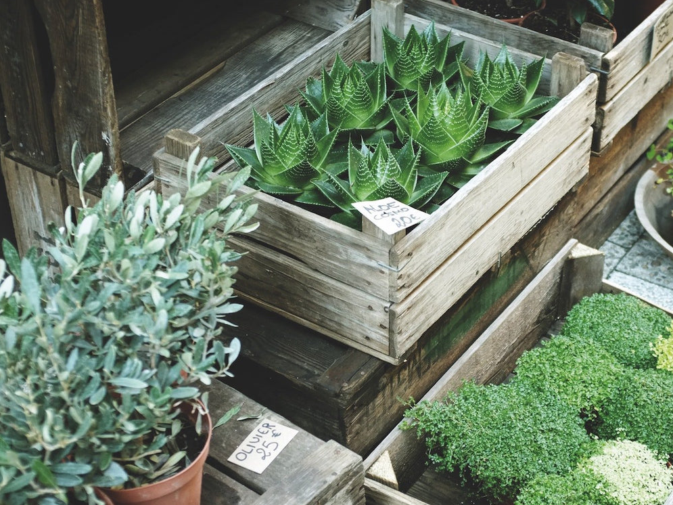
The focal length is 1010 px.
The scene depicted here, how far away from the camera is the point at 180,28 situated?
407 centimetres

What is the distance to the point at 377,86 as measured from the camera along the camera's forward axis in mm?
3294

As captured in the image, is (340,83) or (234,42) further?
(234,42)

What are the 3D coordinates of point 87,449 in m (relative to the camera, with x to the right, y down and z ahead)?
(-0.51, 0.40, 2.03)

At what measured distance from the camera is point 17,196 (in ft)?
10.9

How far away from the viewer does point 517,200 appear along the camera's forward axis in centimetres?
321

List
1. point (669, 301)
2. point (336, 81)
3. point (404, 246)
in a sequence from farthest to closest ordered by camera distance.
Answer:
1. point (669, 301)
2. point (336, 81)
3. point (404, 246)

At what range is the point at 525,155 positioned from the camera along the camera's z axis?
3140mm

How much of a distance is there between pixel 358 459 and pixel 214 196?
2.89 ft

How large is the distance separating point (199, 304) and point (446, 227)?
0.83 m

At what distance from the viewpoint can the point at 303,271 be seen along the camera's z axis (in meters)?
2.89

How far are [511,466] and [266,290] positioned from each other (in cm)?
87

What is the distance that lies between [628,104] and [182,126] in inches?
63.1

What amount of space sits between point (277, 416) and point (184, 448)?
0.39 metres

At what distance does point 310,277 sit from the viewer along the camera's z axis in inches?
114

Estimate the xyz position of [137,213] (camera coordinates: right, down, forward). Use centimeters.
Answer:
(-46, -9, 230)

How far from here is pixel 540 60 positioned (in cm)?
330

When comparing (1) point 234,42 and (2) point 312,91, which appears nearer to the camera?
(2) point 312,91

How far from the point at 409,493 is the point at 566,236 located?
1226 mm

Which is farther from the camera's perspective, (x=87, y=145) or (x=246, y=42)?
(x=246, y=42)

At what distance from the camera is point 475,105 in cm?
317

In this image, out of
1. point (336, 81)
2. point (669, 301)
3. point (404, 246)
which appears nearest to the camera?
point (404, 246)

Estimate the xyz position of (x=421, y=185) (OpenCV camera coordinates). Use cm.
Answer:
(25, -20, 301)
